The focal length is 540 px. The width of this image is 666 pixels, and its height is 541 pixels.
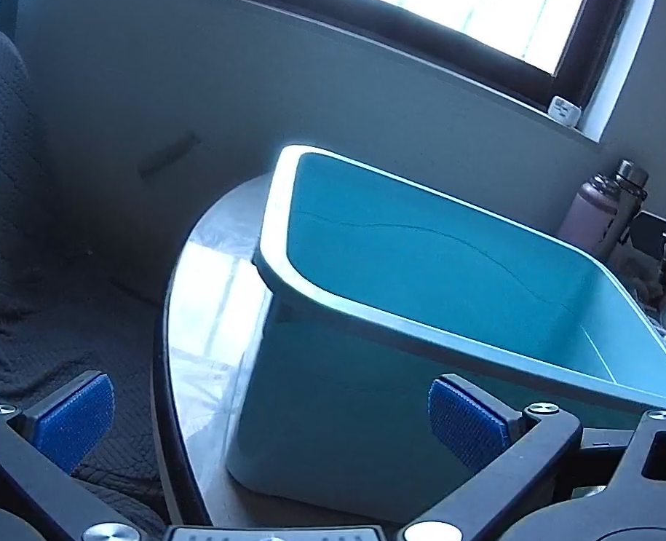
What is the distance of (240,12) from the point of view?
83.3cm

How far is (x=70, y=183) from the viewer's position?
0.964 meters

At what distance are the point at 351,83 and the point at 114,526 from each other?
91.3 cm

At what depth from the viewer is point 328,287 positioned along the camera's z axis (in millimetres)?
457

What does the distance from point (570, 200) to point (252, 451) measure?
34.91 inches

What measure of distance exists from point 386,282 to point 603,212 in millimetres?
635

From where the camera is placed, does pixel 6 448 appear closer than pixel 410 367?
Yes

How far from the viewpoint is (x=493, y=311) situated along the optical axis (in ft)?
1.559

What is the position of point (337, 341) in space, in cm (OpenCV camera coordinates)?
(0.2, 3.3, 25.5)

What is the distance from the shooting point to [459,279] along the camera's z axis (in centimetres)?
46.4

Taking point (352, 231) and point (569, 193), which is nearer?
point (352, 231)

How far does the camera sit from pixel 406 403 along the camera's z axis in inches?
10.94

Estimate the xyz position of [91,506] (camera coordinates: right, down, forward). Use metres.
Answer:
(-0.033, 0.033, 0.065)

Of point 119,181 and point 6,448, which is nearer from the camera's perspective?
point 6,448

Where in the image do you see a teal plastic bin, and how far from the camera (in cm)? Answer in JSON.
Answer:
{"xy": [427, 269], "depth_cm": 45.9}

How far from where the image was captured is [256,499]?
0.334 meters

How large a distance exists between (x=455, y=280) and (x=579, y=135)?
0.651 meters

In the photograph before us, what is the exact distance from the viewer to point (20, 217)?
2.541 feet
